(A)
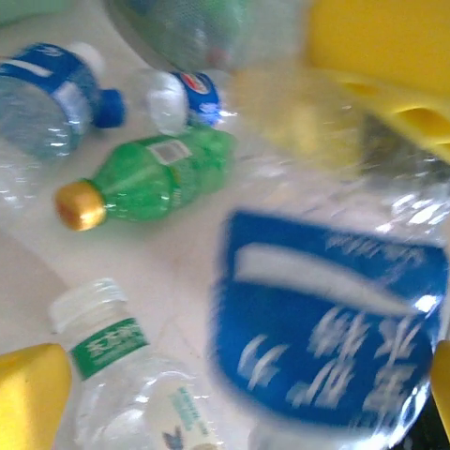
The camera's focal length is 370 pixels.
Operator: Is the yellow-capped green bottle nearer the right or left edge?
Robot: left
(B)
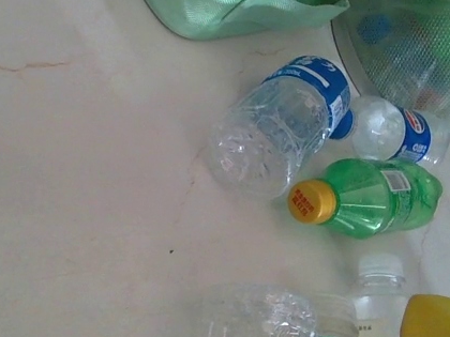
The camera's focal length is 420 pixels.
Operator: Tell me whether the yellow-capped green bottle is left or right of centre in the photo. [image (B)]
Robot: right
